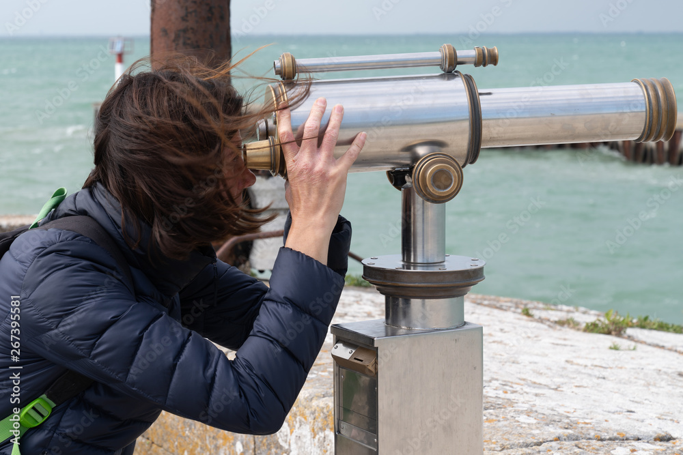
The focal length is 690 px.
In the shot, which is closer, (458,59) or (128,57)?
(458,59)

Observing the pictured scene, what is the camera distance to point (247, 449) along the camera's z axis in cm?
208

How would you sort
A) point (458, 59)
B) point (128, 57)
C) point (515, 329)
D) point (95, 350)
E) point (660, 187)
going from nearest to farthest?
point (95, 350) → point (458, 59) → point (515, 329) → point (660, 187) → point (128, 57)

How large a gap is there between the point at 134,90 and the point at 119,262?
0.30 m

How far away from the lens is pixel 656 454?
174 centimetres

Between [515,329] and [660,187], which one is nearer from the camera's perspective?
[515,329]

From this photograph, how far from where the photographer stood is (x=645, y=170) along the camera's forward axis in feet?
59.5

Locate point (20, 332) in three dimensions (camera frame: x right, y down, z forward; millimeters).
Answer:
(-525, 172, 1122)

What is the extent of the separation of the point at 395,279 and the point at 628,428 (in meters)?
1.06

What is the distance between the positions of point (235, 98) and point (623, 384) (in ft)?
6.01

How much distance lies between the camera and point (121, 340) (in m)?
1.06

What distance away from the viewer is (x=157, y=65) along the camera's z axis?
4.47ft

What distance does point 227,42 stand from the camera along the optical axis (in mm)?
3615

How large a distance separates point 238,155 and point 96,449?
0.58 m

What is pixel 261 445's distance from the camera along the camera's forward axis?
6.73ft

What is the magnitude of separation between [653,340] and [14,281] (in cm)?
302

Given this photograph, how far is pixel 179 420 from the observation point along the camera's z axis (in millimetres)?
2236

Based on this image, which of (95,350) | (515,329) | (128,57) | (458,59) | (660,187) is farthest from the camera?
(128,57)

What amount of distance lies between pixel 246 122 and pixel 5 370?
59 cm

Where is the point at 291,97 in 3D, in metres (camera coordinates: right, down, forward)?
(-0.08, -0.22, 1.18)

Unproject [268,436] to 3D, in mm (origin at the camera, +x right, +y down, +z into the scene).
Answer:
(-218, 620, 2039)

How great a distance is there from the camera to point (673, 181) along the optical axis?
1717cm
